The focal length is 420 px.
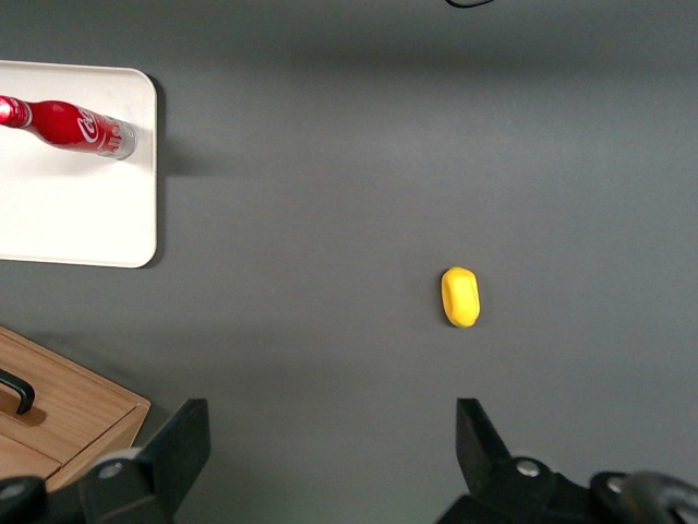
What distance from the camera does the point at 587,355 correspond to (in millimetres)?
602

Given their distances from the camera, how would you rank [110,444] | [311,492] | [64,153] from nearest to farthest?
[110,444]
[64,153]
[311,492]

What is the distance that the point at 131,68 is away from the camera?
55.8 centimetres

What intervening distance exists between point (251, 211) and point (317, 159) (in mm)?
116

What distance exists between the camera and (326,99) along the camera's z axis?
56.3 cm

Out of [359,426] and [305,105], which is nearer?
[305,105]

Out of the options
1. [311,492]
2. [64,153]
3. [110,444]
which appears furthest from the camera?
[311,492]

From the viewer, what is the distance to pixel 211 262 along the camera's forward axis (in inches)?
23.33

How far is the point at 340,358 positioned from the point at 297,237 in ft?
0.61

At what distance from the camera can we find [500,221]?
0.58 metres

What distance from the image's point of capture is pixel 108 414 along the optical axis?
1.815ft

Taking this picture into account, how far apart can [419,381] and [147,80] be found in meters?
0.56

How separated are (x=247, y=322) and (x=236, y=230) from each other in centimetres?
13.2

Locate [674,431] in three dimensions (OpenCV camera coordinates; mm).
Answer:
(473, 250, 615)

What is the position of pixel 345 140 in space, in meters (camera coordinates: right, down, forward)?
(-0.012, -0.165, 0.569)

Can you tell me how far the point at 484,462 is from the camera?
106mm

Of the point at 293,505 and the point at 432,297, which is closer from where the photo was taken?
the point at 432,297

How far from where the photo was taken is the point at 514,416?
615mm

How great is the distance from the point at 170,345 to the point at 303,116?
14.85 inches

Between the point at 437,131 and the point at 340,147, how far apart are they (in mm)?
133

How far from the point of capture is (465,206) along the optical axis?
578 mm

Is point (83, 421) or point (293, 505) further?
point (293, 505)

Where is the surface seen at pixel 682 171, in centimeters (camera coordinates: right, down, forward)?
(44.8, -12.4, 56.8)
